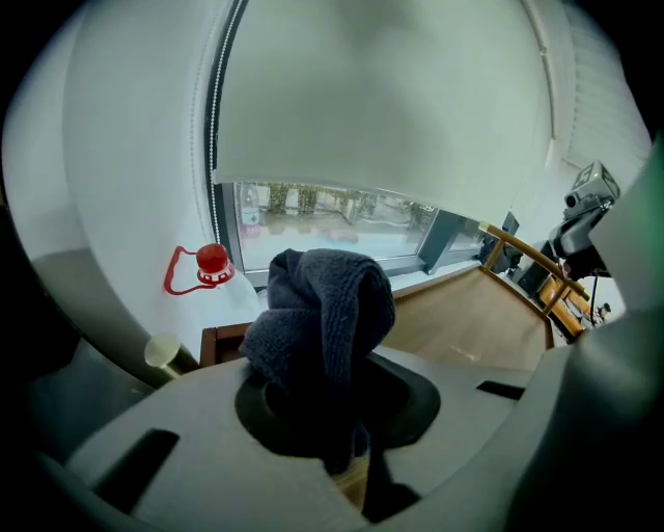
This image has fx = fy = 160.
What's the distance to the spot at pixel (282, 135) from the camera position?
Somewhere near 20.0 cm.
How far is the spot at pixel (383, 223) from me, looking through this camera?
Around 70.4 cm.
Distance of the spot at pixel (246, 243) from the lens?
It's about 61.2 cm away.
